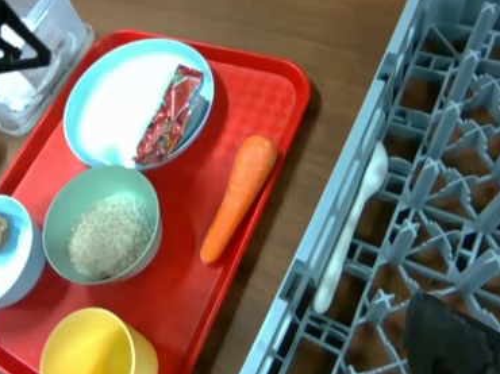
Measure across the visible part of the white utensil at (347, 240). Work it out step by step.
Actual size ≈ 14.8 cm
Edge pixels: (319, 312), (384, 150)
Size in the image = √((384 − 319)² + (312 − 150)²) = 175 px
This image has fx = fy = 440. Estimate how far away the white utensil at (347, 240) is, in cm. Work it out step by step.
Depth = focal length × actual size ÷ size in the image = 440 × 14.8 ÷ 175 = 37.2 cm
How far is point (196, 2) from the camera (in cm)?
59.2
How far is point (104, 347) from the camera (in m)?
0.36
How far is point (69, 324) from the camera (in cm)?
33.4
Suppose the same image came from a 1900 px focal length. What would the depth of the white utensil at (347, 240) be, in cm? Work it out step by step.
Depth = focal length × actual size ÷ size in the image = 1900 × 14.8 ÷ 175 = 160.7 cm
